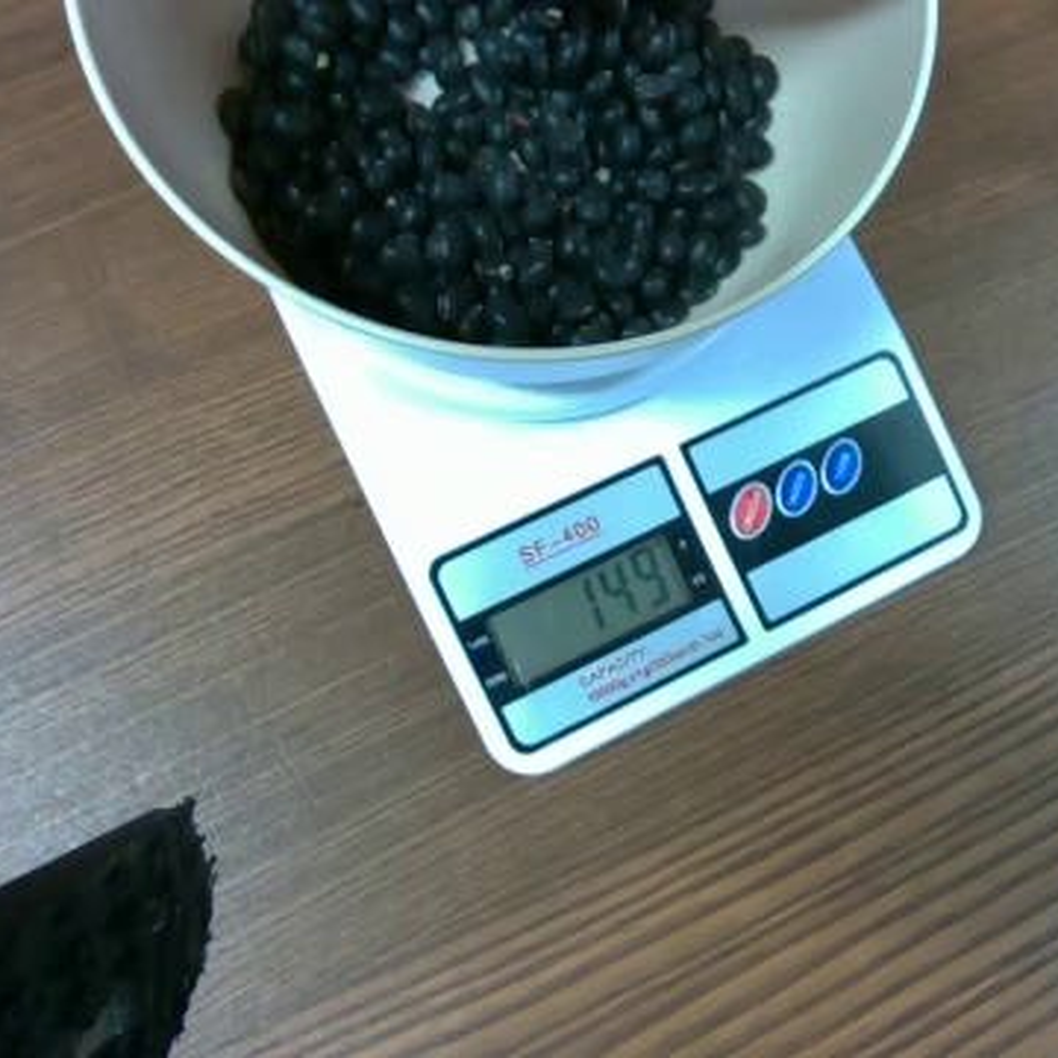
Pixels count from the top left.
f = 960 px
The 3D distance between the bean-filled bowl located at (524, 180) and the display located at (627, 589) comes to 0.107m.
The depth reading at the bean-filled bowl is 0.235m.
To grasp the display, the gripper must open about 0.019m.
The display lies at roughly 0.255m from the camera.
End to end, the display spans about 0.052m.
